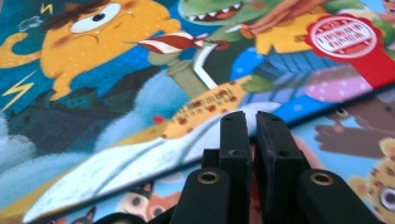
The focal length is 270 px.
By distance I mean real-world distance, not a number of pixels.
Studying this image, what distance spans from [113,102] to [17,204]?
5.3 centimetres

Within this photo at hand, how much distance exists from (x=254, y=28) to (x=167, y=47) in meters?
0.049

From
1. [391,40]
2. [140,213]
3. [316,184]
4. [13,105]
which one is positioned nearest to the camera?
[316,184]

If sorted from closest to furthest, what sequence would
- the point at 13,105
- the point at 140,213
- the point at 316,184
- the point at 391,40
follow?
the point at 316,184 < the point at 140,213 < the point at 391,40 < the point at 13,105

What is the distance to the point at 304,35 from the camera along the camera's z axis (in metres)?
0.134

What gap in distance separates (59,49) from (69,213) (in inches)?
4.26

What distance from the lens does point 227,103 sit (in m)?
0.112

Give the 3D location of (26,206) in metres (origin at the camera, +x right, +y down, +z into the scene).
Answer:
(-0.059, 0.033, 0.101)

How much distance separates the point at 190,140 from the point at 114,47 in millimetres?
90

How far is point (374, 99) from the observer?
0.107 m

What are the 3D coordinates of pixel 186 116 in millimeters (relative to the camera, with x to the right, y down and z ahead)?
(-4, 2, 112)

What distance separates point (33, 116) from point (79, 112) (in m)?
0.023

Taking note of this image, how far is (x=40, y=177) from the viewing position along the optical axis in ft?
0.350

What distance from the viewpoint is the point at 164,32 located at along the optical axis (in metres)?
0.165

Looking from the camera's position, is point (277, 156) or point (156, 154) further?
point (156, 154)

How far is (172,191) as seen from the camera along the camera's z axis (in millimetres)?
97

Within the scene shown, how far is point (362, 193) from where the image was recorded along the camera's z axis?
96 millimetres

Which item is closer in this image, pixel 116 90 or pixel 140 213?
pixel 140 213

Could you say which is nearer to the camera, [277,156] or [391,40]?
[277,156]

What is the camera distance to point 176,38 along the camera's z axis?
15.8cm

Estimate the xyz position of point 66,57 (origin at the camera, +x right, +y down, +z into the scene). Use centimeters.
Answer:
(-7.5, -3.2, 16.4)

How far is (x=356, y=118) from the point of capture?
0.372 feet

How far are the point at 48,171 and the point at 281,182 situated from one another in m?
0.087
